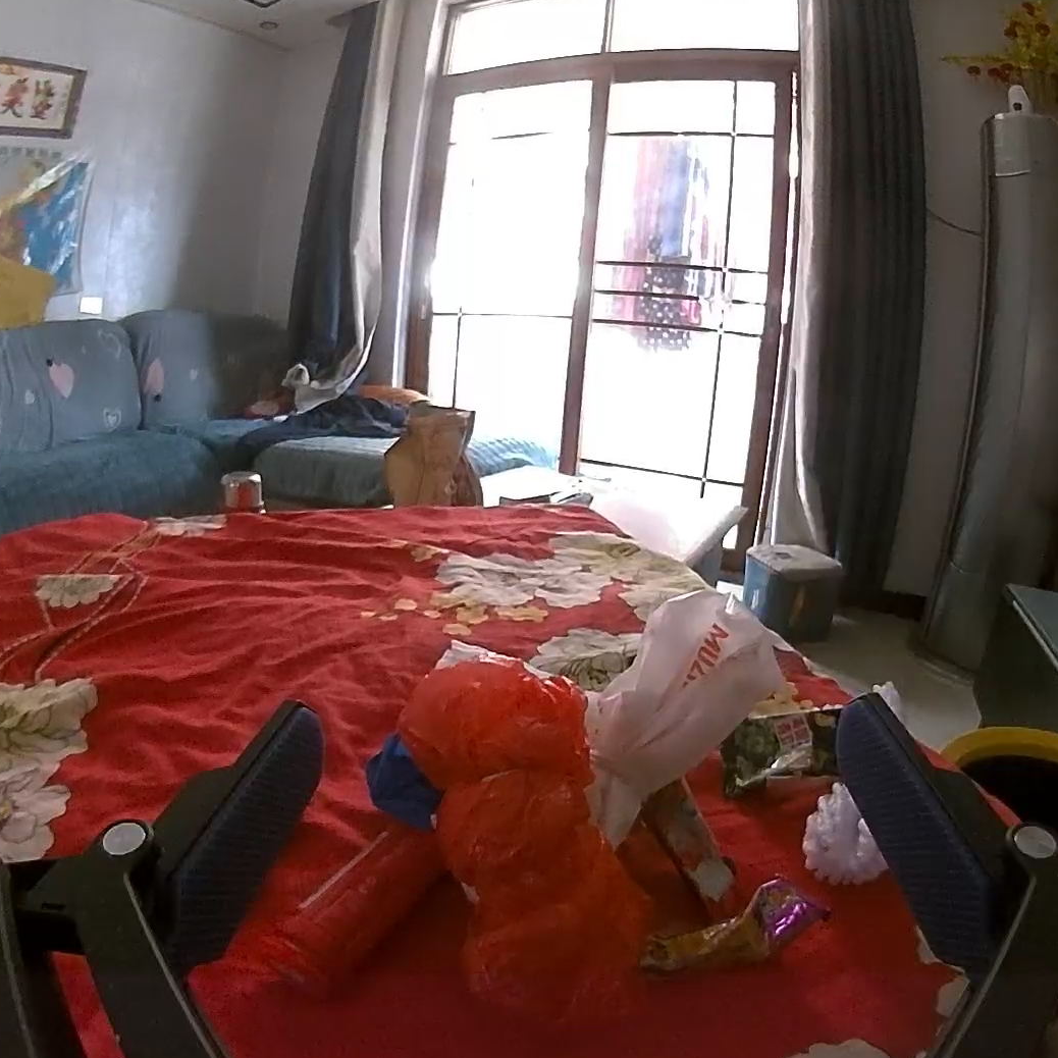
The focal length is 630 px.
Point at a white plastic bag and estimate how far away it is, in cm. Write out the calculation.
Pixel: (704, 665)
Edges: (627, 670), (707, 755)
Size in the image = sqrt((707 - 627)^2 + (755 - 670)^2) = 117 px
True size: about 4.9 cm
Distance = focal length * true size / size in the image = 630 * 4.9 / 117 = 26.4 cm
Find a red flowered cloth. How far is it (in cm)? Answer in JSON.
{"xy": [82, 665], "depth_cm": 34.4}
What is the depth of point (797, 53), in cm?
186.6
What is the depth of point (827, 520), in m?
2.006
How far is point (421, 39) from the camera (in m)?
2.309
